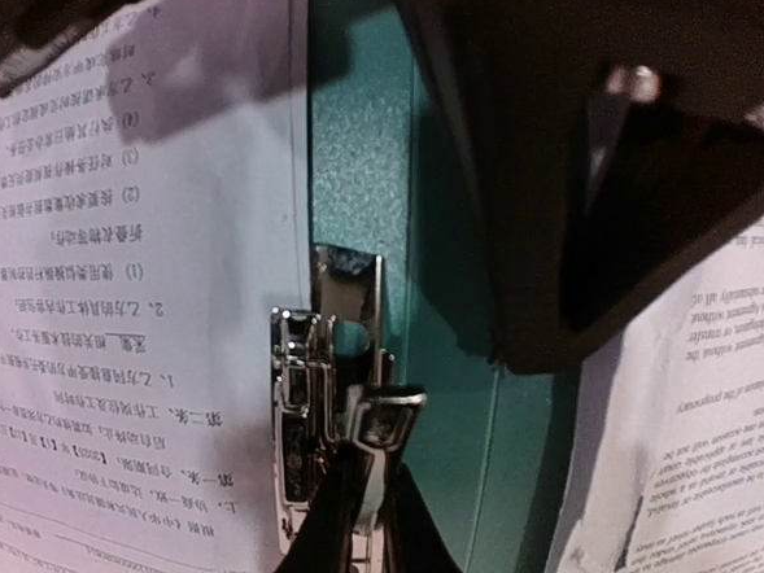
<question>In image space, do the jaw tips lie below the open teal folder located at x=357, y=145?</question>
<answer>Yes.</answer>
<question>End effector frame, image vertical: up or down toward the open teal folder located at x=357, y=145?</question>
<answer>Up.</answer>
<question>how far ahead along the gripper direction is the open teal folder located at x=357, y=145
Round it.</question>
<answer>Around 4 cm.</answer>
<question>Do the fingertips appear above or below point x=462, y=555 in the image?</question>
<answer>Above.</answer>
